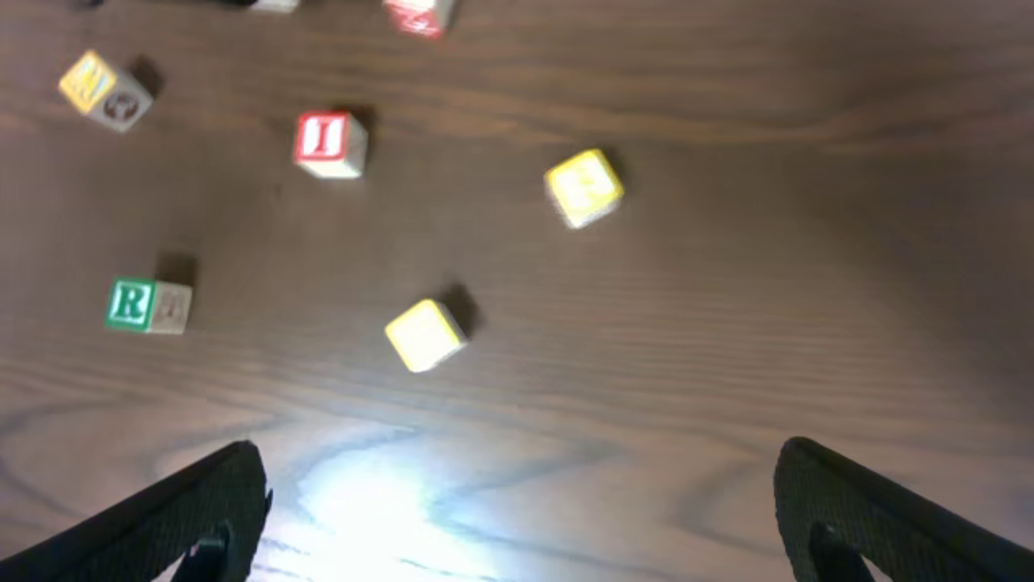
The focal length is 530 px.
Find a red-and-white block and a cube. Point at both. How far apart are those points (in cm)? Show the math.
Red-and-white block: at (332, 134), depth ≈ 30.6 cm
Cube: at (149, 306), depth ≈ 30.6 cm
Offset across the image ≈ 14.7 cm
Depth offset = 30.6 − 30.6 = 0.0 cm
Total distance = √(offset across the image² + depth offset²) = √(14.7² + 0.0²) = 14.7 cm
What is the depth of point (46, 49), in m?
0.369
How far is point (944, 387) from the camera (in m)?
0.284
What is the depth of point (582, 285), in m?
0.311
